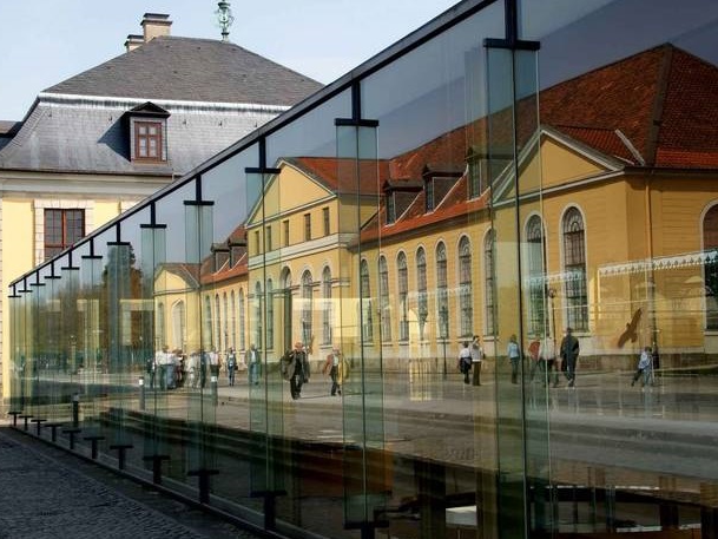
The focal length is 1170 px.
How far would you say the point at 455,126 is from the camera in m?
5.50

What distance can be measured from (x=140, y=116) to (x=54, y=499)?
30806 mm

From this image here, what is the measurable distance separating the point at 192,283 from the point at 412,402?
515 centimetres

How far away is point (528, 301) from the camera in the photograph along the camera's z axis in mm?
4883

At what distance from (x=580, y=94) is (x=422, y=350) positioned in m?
1.68

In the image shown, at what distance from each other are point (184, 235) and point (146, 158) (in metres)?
31.4

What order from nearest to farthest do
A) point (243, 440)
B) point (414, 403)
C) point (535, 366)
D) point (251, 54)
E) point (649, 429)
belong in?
1. point (649, 429)
2. point (535, 366)
3. point (414, 403)
4. point (243, 440)
5. point (251, 54)

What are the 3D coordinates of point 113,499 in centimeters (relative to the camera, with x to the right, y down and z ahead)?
(-247, 232, 1178)

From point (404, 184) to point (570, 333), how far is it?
1.91m

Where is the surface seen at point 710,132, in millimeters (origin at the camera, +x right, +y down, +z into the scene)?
(1213, -472, 4071)

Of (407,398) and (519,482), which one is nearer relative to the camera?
(519,482)

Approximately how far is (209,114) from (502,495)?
131 ft

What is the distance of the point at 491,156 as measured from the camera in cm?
515

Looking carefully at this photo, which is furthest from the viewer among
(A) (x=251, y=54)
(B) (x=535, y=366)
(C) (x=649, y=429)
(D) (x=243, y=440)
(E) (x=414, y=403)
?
(A) (x=251, y=54)

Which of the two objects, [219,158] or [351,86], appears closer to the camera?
[351,86]

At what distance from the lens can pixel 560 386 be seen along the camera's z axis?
15.1 ft

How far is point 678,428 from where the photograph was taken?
151 inches

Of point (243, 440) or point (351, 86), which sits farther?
point (243, 440)

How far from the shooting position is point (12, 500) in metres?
12.2

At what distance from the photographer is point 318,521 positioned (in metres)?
7.64

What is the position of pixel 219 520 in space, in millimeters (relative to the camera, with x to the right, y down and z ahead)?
(-1159, 2091, 9756)

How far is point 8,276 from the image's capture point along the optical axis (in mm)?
40056

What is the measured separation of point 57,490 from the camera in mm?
13024
